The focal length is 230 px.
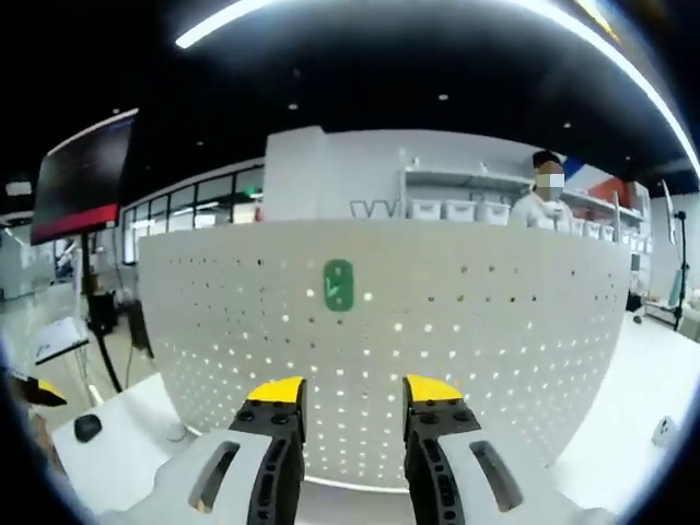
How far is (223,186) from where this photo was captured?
3.577 meters

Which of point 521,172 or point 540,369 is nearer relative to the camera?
point 540,369

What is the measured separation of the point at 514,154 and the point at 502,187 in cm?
68.5

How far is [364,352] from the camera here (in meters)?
0.199

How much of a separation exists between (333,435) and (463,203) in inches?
83.77

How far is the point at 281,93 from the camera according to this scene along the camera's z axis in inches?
73.38

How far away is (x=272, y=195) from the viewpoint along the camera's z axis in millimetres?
2666

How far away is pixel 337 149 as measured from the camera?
267.3 cm

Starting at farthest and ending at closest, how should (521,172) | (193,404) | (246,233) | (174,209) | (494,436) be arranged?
1. (174,209)
2. (521,172)
3. (193,404)
4. (246,233)
5. (494,436)

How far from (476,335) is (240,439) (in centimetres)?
19.2

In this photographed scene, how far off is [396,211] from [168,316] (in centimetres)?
259.2

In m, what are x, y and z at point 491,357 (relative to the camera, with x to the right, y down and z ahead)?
(0.128, 0.080, 0.178)

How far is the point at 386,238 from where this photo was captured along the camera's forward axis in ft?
0.601

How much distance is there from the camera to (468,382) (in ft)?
0.607

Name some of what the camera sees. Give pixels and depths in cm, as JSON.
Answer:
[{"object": "white pegboard", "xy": [383, 350], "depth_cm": 19.5}, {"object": "green hook", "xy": [337, 284], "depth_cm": 19.5}]

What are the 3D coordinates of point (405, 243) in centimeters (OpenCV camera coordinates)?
(4.0, -2.2, 18.1)

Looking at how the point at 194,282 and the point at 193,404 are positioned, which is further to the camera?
the point at 193,404

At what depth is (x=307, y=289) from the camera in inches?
7.88
